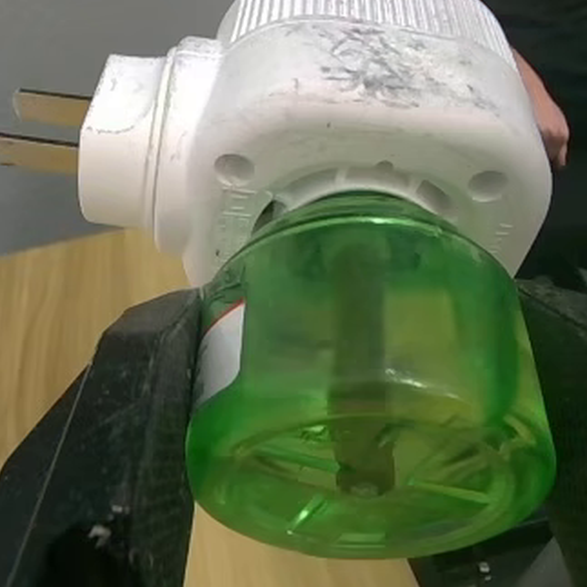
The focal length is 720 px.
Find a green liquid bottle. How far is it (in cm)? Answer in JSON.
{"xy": [368, 424], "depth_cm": 7.0}
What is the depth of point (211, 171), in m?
0.097
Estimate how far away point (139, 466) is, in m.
0.062
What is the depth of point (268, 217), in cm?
10.2
